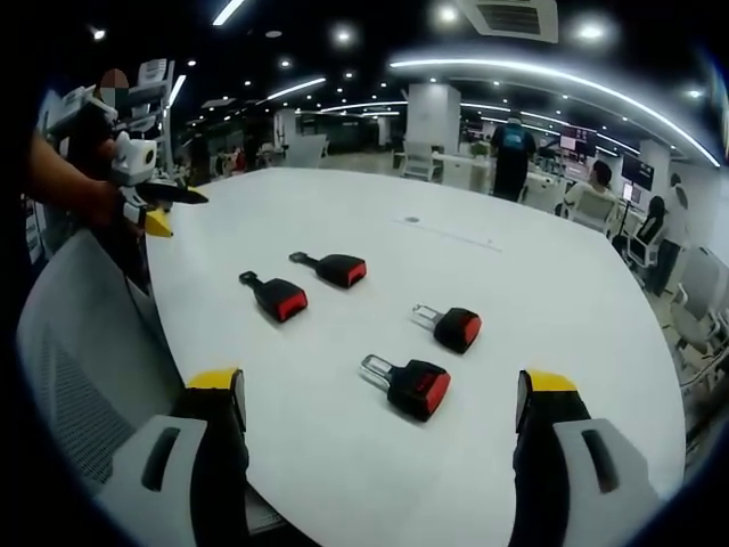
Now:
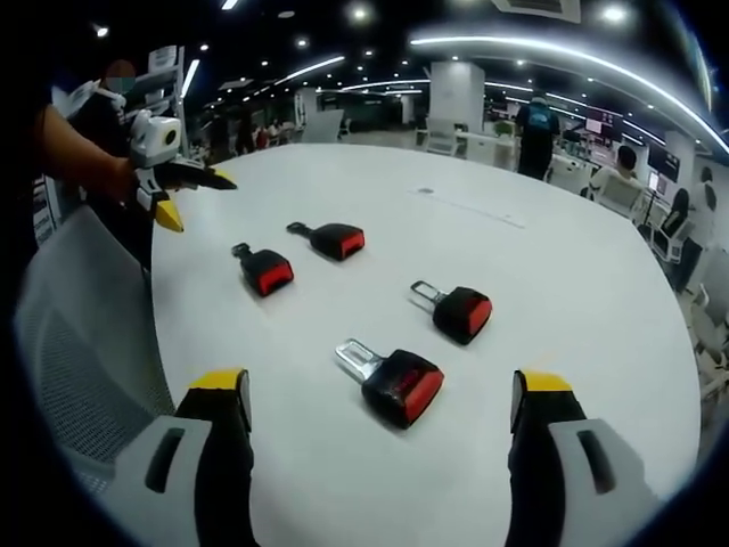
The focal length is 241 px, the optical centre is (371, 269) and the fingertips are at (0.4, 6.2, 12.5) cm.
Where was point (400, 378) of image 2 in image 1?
[417, 382]
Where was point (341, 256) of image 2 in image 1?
[347, 285]
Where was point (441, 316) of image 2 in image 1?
[441, 332]
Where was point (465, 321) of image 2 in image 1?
[461, 335]
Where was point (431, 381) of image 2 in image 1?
[442, 381]
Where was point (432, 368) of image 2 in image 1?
[442, 372]
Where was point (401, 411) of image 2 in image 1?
[423, 406]
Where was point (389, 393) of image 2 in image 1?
[410, 393]
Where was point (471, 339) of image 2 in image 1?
[466, 349]
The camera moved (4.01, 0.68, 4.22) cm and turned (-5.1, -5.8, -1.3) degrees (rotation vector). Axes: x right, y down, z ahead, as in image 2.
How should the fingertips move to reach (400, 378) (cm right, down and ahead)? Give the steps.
Same point in image 1: (417, 382)
Lens distortion: too large to triangulate
Estimated depth: about 15.5 cm
Right of the camera: about 2.0 cm
Down from the camera: about 7.6 cm
Offset = (right, down, depth) - fingertips = (2.0, 7.6, 15.5) - (0.4, 6.2, 12.5) = (1.6, 1.4, 3.0) cm
Would closing now pinch that exact spot? no
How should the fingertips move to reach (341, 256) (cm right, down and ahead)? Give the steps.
Same point in image 1: (347, 285)
Lens distortion: small
Without the rotation = (347, 285) rotated by (5.1, 5.8, 1.3) degrees = (371, 263)
Shift in x = 371 - 341 = 30 px
Pixels from centre = 371 - 371 = 0 px
Depth = (focal length * move right - pixels from centre * move ahead) / shift = (241 * 4.01 - 0 * 4.22) / 30 = (966.41 - 0) / 30 = 966.41 / 30 = 32.2 cm
Right of the camera = (x - centre x) * depth / focal length = (341 - 371) * 32.2 / 241 = -4.0 cm
Down from the camera = (y - centre y) * depth / focal length = (256 - 269) * 32.2 / 241 = -1.7 cm
Offset = (right, down, depth) - fingertips = (-4.0, -1.7, 32.2) - (0.4, 6.2, 12.5) = (-4.4, -7.9, 19.7) cm
Would closing now pinch that exact spot? no
